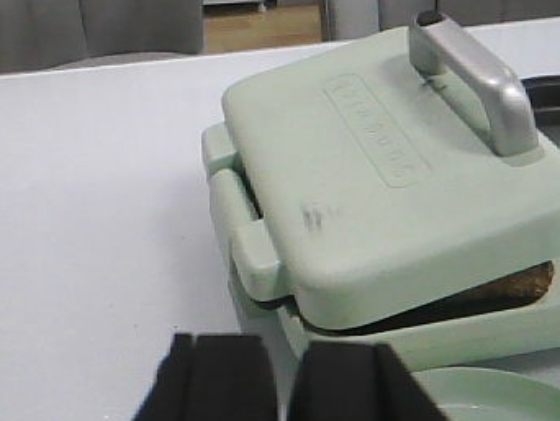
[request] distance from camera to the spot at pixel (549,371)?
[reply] Roughly 472 millimetres.
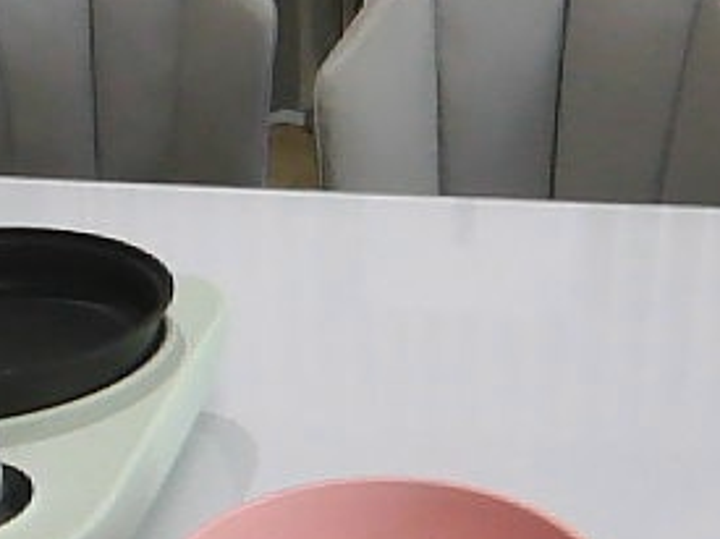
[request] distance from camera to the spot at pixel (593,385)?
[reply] Roughly 621 millimetres.
